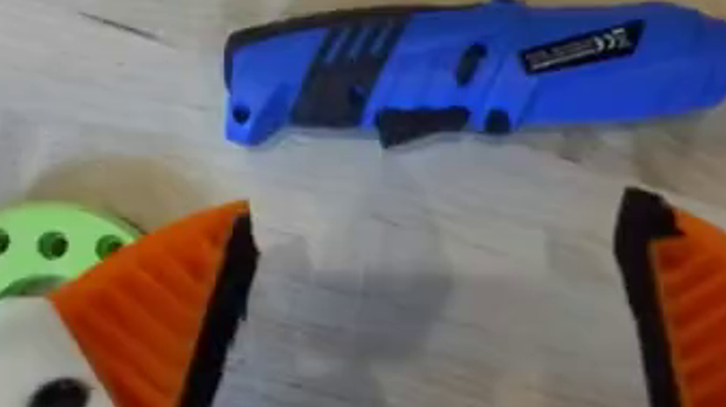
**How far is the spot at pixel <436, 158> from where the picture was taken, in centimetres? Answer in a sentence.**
The distance from the camera to the spot at pixel <436, 158> is 32.8 centimetres.

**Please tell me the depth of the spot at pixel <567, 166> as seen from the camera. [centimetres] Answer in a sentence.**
The spot at pixel <567, 166> appears at a camera distance of 33.1 centimetres.

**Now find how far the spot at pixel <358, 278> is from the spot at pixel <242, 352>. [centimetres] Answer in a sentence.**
A straight line from the spot at pixel <242, 352> to the spot at pixel <358, 278> would be 5.3 centimetres long.

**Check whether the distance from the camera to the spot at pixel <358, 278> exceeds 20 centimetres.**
yep

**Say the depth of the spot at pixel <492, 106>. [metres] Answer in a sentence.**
In this image, the depth of the spot at pixel <492, 106> is roughly 0.298 metres.

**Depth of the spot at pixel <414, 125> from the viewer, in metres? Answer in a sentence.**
The range from the camera to the spot at pixel <414, 125> is 0.303 metres.

